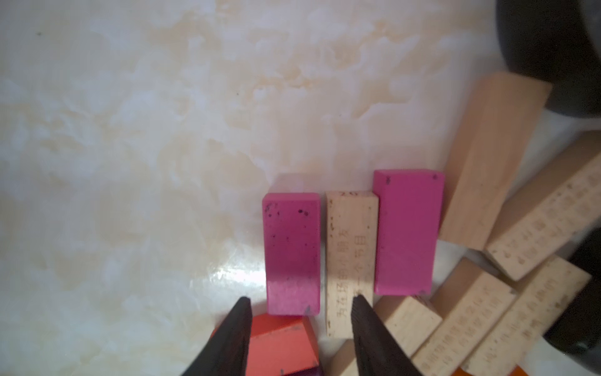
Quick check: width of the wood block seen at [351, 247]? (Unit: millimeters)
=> 26
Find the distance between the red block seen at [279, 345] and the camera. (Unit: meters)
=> 0.122
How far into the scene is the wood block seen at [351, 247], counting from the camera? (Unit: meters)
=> 0.110
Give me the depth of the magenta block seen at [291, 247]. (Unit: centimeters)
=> 10.8
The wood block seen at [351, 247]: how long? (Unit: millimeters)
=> 78
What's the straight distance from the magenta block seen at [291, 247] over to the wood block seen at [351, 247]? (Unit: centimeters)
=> 3.1
